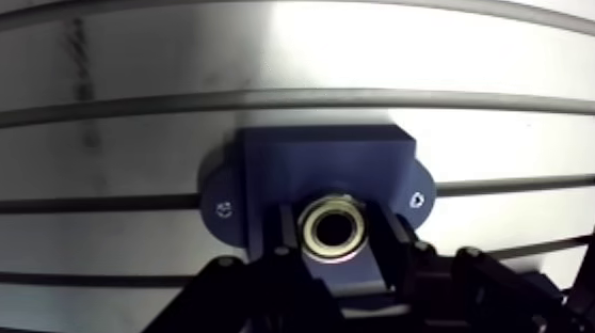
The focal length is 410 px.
how much further back is the housing at (324, 168) compared to the spot at (422, 251)
I need it in cm.
4.0 cm

dist the housing at (324, 168) to the spot at (113, 94) (cm)?
10.2 cm

So is the spot at (528, 3) further from the camera than 7.9 cm, would you say? Write 1 for yes and 0 for no.
1

Estimate the distance between the camera and the spot at (113, 94). I need it in cm.
17.3 cm

